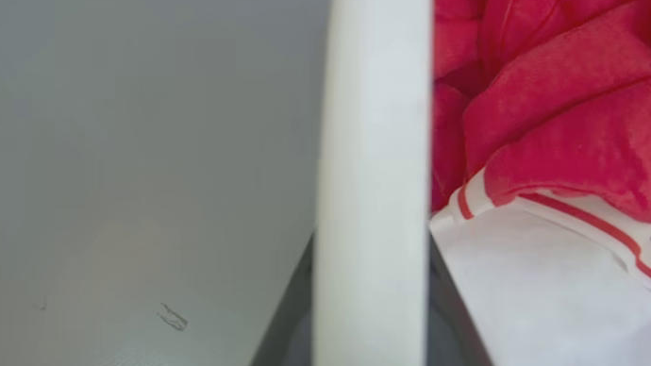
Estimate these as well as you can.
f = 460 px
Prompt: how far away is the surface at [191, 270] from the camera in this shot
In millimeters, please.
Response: approx. 307 millimeters

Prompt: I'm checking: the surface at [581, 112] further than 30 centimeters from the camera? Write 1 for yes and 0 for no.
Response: 0

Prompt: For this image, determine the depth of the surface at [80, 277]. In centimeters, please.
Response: approx. 29.3 centimeters

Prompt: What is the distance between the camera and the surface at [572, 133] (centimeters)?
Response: approx. 14.1 centimeters

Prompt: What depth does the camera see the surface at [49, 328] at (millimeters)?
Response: approx. 288 millimeters

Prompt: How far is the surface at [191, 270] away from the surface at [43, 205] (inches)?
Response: approx. 3.8 inches

